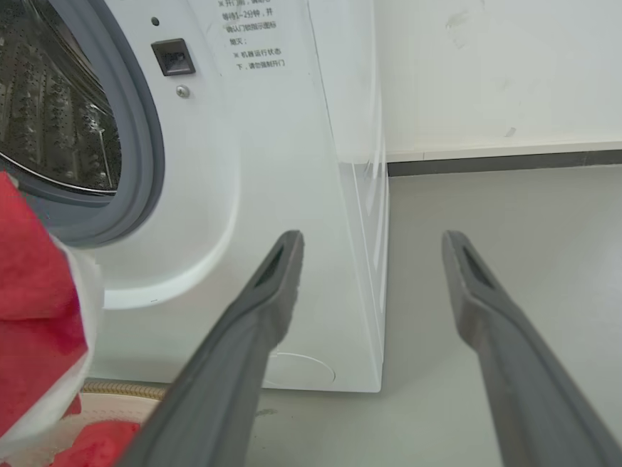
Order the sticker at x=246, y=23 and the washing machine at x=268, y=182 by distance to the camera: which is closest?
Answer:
The sticker sits closer.
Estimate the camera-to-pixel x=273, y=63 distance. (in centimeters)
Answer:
Roughly 21.5 cm.
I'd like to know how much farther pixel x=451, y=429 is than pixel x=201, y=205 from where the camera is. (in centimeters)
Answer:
About 12.1 cm.
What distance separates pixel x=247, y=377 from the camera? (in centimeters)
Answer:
I'd say 7.3 cm.
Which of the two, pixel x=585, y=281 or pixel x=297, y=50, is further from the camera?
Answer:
Pixel x=585, y=281 is further.
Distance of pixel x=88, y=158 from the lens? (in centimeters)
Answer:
That's 66.2 cm.
